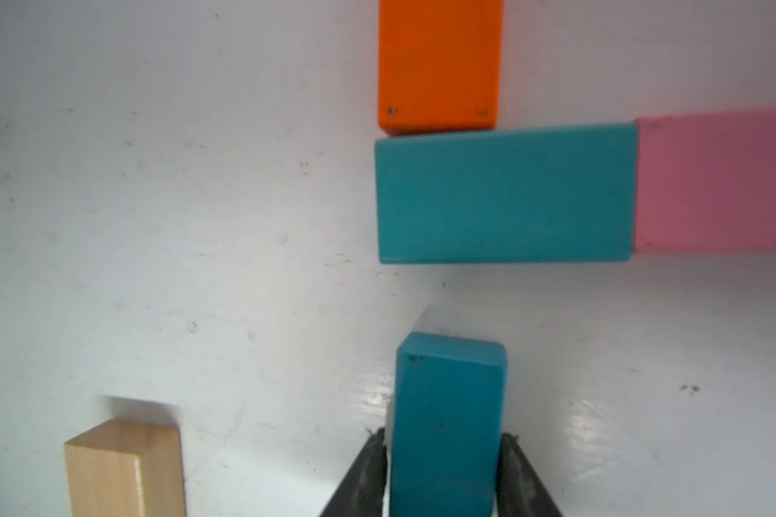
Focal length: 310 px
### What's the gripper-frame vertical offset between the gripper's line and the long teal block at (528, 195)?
About 71 millimetres up.

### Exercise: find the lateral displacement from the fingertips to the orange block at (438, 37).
Best guess: 4 millimetres left.

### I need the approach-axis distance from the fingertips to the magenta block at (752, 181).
5 millimetres from the fingertips.

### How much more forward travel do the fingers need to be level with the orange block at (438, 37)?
Estimated 22 millimetres.

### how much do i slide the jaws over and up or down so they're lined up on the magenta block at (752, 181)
62 millimetres right and 75 millimetres up to line up with the magenta block at (752, 181).

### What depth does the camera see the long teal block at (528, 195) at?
Maybe 71 millimetres.

